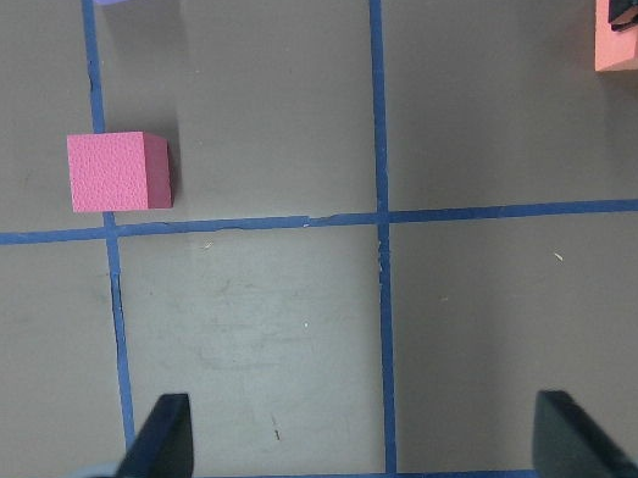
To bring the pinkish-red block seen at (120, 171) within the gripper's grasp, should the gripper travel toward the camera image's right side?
No.
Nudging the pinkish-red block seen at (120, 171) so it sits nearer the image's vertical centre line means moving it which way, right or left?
Right.
